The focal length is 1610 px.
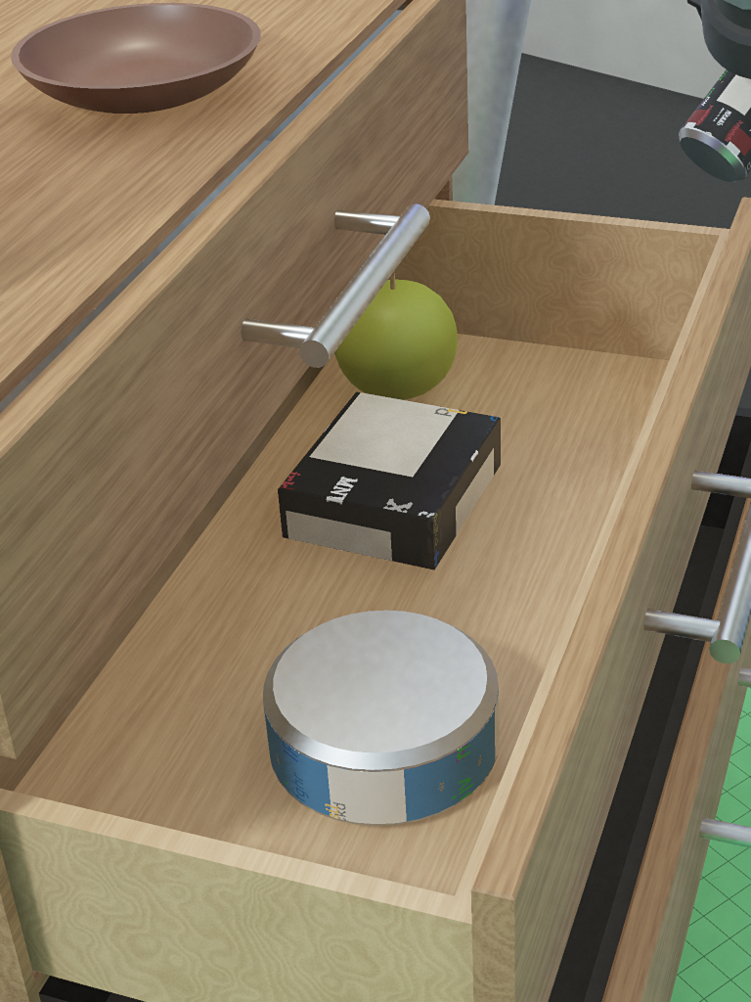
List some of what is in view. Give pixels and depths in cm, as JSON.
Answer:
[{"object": "box", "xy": [391, 479], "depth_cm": 69.6}, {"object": "bowl", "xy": [137, 56], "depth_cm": 64.5}]

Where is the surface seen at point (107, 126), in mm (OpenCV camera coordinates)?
(-99, -139, 597)

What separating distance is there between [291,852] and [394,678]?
71mm

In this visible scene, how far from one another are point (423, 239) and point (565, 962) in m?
0.37

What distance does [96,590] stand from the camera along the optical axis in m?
0.49

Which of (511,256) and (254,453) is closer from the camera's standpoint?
(254,453)

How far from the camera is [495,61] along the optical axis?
88.5 cm

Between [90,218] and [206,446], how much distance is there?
8.6cm

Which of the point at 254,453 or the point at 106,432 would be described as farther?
the point at 254,453

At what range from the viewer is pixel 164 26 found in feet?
2.13

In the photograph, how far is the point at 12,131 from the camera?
23.55 inches

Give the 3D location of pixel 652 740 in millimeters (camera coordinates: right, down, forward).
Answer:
(127, 109, 737)

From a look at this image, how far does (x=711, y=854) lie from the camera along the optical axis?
0.82 m

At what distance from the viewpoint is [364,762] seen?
1.796 ft

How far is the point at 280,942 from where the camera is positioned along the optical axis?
47.3 cm

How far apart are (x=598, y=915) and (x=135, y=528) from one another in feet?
0.89

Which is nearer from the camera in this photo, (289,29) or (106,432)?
(106,432)

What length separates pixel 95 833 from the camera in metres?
0.47
